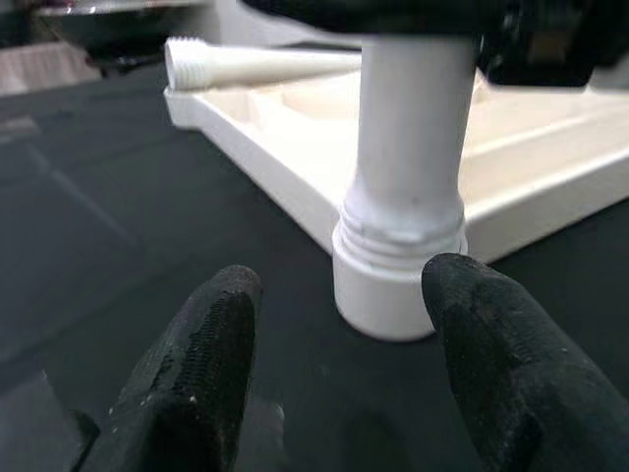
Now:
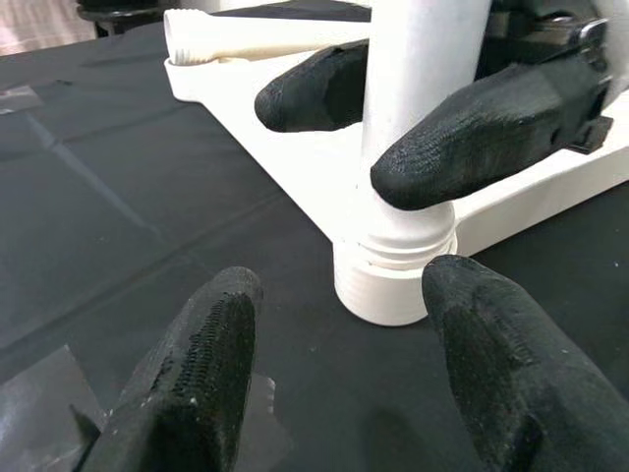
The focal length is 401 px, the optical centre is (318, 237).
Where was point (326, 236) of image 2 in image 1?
[328, 253]
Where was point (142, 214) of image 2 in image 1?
[136, 234]
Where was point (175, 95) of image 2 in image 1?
[174, 122]
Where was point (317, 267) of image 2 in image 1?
[320, 285]
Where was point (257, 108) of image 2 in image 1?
moved
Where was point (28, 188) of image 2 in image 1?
[19, 210]
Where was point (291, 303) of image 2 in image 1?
[293, 321]
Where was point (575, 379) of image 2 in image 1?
on the gripper
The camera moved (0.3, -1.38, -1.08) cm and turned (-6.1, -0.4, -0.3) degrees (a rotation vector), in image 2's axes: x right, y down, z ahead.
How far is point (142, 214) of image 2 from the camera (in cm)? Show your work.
Same point in image 1: (136, 234)
Lens distortion: small
With the camera's turn undone = (136, 234) rotated by (6.1, 0.4, 0.3) degrees = (138, 190)
Disparity in y = 190 - 214 = -24 px
Pixels from centre = 190 - 237 = -47 px
Depth = (focal length · move down - pixels from centre · move ahead) / disparity = (401 · (-1.38) - (-47) · (-1.08)) / (-24) = (-553.38 - 50.76) / (-24) = -604.14 / (-24) = 25.2 cm
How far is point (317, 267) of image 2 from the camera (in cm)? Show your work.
Same point in image 1: (320, 285)
Lens distortion: small
With the camera's turn undone = (320, 285) rotated by (6.1, 0.4, 0.3) degrees = (323, 242)
Disparity in y = 242 - 267 = -25 px
Pixels from centre = 242 - 237 = 5 px
Depth = (focal length · move down - pixels from centre · move ahead) / disparity = (401 · (-1.38) - 5 · (-1.08)) / (-25) = (-553.38 - (-5.4)) / (-25) = -547.98 / (-25) = 21.9 cm
